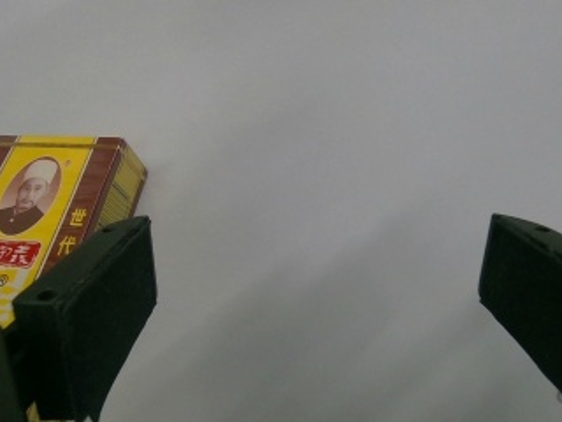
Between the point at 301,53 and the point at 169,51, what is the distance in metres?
0.071

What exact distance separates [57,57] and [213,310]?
177 millimetres

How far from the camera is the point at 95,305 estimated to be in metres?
0.067

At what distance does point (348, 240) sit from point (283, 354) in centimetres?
4.6

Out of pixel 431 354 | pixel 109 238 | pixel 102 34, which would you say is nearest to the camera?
pixel 109 238

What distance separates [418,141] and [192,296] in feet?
0.356

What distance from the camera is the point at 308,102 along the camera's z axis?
173mm

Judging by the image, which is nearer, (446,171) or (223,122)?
(446,171)

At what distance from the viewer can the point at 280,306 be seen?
132 millimetres

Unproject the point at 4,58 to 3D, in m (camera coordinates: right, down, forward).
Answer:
(-0.161, -0.088, 0.216)

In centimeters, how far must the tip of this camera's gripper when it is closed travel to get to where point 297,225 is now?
3.3

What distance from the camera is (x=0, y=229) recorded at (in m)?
0.132

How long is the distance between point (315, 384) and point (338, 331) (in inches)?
0.71

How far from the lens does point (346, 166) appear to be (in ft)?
0.509

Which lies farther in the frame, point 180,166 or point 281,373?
point 180,166

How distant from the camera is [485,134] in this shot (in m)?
0.154

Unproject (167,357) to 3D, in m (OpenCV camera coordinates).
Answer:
(-0.039, 0.050, 0.128)

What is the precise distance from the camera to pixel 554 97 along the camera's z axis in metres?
0.159

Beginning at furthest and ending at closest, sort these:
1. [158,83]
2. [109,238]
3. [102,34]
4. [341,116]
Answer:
[102,34]
[158,83]
[341,116]
[109,238]

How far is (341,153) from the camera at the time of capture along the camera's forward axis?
0.158m

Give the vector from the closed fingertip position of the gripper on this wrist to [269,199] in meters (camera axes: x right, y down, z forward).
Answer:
(-0.013, -0.011, 0.039)

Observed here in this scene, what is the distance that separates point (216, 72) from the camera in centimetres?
18.9

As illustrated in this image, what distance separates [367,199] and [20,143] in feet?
0.462

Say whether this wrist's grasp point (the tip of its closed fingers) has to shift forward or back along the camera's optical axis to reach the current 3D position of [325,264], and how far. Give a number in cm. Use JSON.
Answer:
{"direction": "forward", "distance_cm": 2.5}

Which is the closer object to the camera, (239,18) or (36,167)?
(36,167)

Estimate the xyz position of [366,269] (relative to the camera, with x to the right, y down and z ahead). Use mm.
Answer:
(30, 21, 135)

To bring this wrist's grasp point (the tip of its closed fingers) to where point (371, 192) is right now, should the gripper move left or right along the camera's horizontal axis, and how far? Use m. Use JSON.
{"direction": "right", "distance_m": 0.026}
